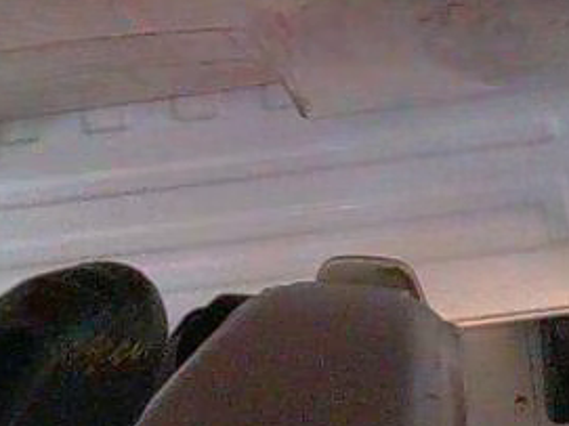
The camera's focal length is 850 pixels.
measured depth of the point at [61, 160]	46.6 centimeters
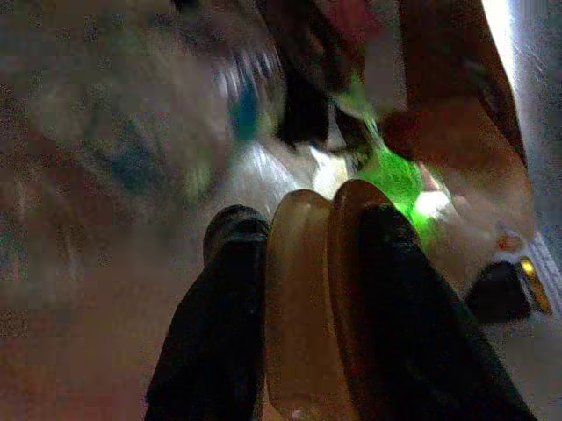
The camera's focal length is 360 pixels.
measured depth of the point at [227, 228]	8.3 centimeters
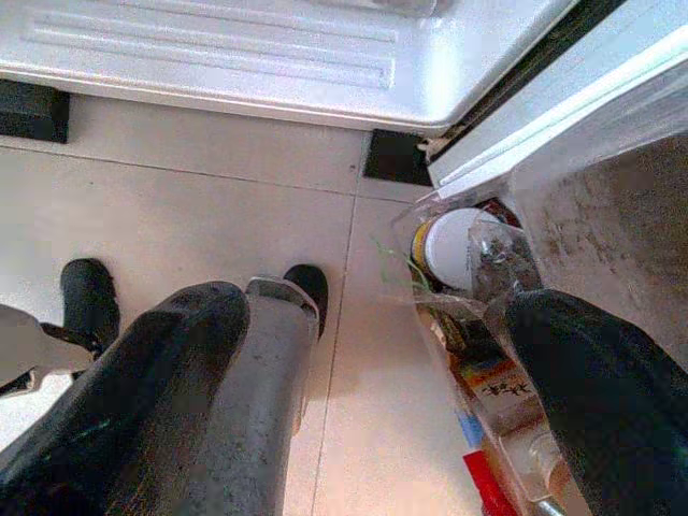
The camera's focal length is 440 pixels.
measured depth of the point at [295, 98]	50.3 centimeters
